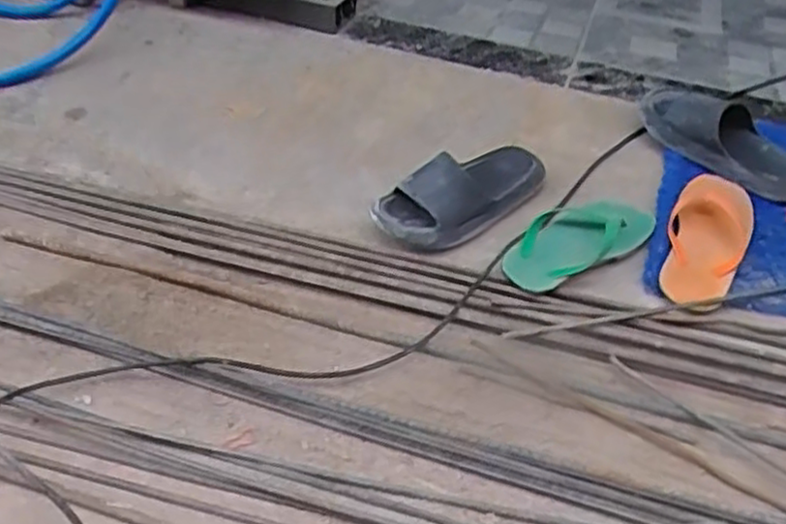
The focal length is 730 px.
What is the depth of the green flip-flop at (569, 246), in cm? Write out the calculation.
Edges: (508, 280), (649, 213)
Actual size ≈ 20.0 cm
Apparent size = √((649 − 508)² + (280 − 213)²) = 156 px
Depth = focal length × actual size / apparent size = 730 × 20.0 / 156 = 93.6 cm
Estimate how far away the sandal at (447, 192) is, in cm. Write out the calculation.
Edges: (395, 239), (521, 147)
Actual size ≈ 20.7 cm
Apparent size = √((521 − 395)² + (239 − 147)²) = 156 px
Depth = focal length × actual size / apparent size = 730 × 20.7 / 156 = 96.9 cm
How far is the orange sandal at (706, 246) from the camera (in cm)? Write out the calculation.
Edges: (725, 178), (683, 304)
Actual size ≈ 16.8 cm
Apparent size = √((725 − 683)² + (304 − 178)²) = 133 px
Depth = focal length × actual size / apparent size = 730 × 16.8 / 133 = 92.2 cm
